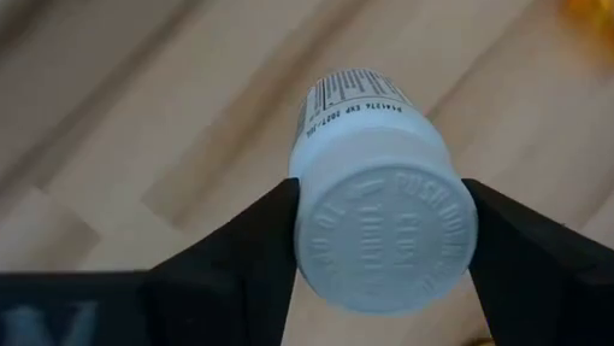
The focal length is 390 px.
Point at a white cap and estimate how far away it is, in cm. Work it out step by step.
Position in the image: (387, 212)
Opposite edges: (385, 128), (385, 314)
Span in pixels = 314 - 128 = 186 px
Physical span: about 4.4 cm
Depth = focal length * physical span / span in pixels = 390 * 4.4 / 186 = 9.2 cm
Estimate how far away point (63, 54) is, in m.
0.21
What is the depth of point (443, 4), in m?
0.23
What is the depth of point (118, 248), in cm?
22.6
